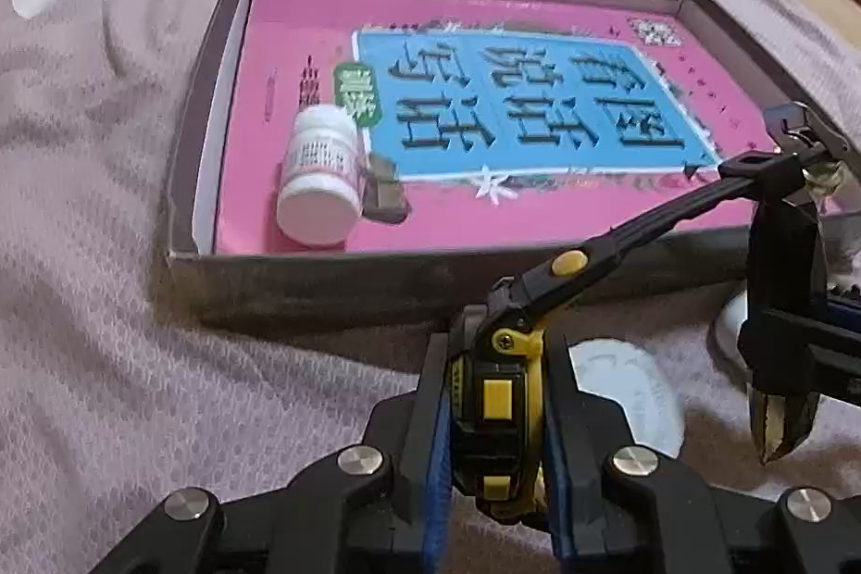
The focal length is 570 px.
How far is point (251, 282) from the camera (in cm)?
14.6
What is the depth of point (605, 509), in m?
0.072
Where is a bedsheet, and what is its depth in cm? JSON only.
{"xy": [77, 398], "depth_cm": 12.6}
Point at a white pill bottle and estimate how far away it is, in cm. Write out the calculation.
Location: (318, 205)
Opposite edges: (282, 175), (358, 175)
Span in the image = 358 - 282 = 76 px
Actual span: about 2.4 cm
Depth = focal length * actual span / span in the image = 570 * 2.4 / 76 = 18.0 cm
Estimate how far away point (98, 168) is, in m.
0.189
